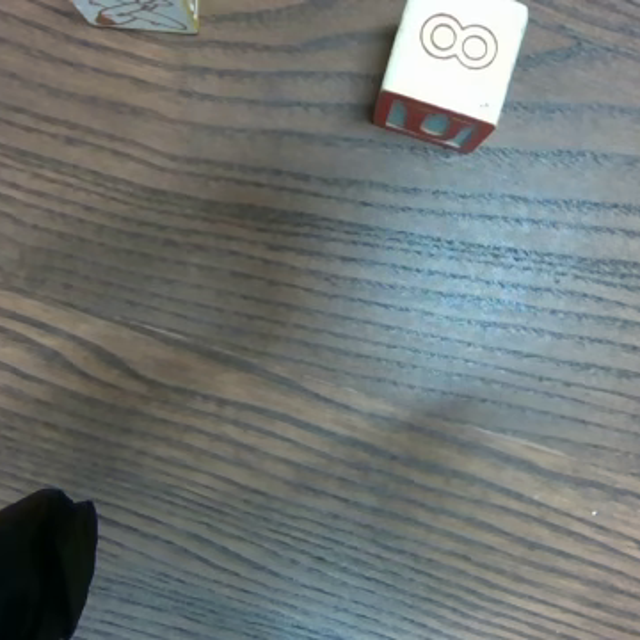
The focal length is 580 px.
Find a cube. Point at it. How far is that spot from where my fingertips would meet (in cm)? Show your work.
Where the fingertips would meet: pixel (353, 526), depth ≈ 9.5 cm
Cube: pixel (457, 41), depth ≈ 14.2 cm
Forward = object depth − fingertip depth = 14.2 − 9.5 = 4.7 cm
Right of the fingertips ≈ 2.5 cm
Down from the fingertips ≈ -10.3 cm
Straight-line distance = √(forward² + right² + down²) = √(4.7² + 2.5² + (-10.3)²) = 11.6 cm
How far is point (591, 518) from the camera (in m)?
0.178
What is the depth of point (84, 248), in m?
0.167
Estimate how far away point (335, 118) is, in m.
0.170
